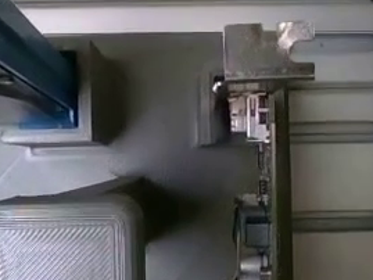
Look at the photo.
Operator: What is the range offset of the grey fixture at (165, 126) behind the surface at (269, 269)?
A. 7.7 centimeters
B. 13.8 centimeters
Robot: A.
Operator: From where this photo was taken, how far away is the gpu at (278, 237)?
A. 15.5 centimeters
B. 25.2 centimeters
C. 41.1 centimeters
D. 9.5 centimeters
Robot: A.
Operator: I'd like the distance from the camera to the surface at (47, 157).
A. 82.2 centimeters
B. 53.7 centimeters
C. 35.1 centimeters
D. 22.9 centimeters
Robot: D.
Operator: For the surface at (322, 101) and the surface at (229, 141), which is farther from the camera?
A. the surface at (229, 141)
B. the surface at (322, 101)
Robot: B.
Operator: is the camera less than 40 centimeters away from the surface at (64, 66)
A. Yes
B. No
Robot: A.
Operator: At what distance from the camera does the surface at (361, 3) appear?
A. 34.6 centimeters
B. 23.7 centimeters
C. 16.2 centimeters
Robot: B.
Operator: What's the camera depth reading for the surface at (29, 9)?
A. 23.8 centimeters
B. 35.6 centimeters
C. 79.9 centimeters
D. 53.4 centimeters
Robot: A.
